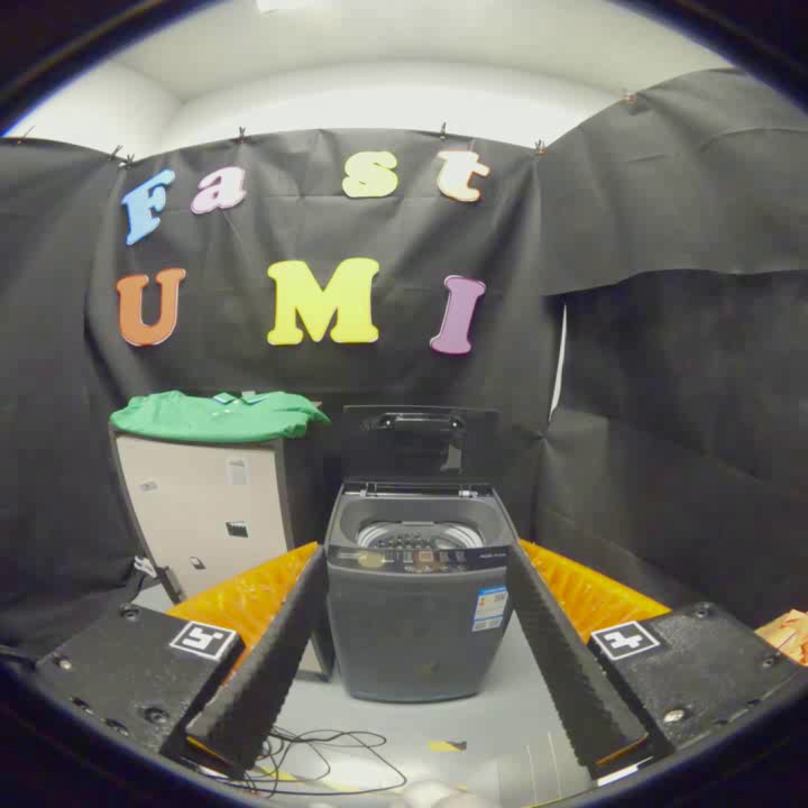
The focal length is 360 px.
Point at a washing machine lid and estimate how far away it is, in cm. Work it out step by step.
Location: (410, 444)
Edge pixels: (344, 442), (493, 446)
Size in pixels = √((493 − 344)² + (446 − 442)²) = 149 px
True size ≈ 34.5 cm
Depth = focal length × true size ÷ size in pixels = 360 × 34.5 ÷ 149 = 83.4 cm
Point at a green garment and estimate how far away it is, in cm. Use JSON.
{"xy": [226, 419], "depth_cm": 54.2}
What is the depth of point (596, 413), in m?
0.941
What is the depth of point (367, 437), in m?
0.808
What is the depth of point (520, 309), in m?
1.133
